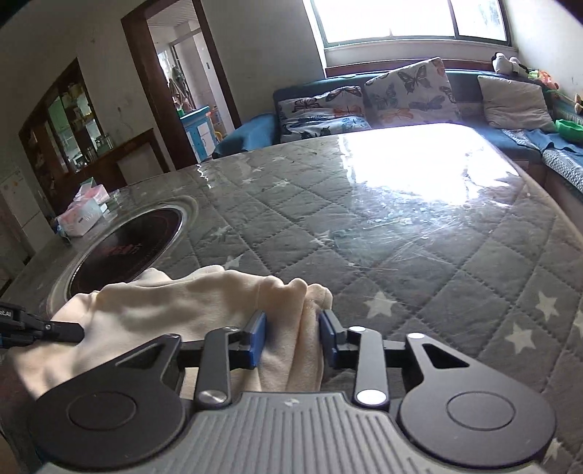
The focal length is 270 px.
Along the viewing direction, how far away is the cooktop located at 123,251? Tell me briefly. Approximately 14.7 in.
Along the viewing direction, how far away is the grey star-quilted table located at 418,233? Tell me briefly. Approximately 8.7 in.
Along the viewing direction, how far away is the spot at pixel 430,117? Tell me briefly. Approximately 57.1 in.
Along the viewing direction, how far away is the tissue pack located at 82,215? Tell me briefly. Approximately 19.9 in.
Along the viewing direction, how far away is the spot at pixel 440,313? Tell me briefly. Approximately 6.1 in.
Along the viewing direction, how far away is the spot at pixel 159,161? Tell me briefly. Approximately 95.6 in.
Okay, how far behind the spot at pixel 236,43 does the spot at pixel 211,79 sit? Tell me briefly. 78.8 in more distance.
